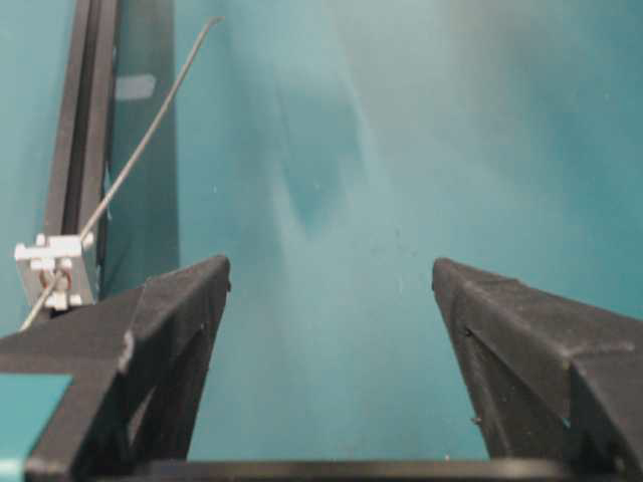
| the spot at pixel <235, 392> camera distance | 25 centimetres |
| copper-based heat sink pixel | no copper-based heat sink in view |
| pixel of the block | <55, 272> |
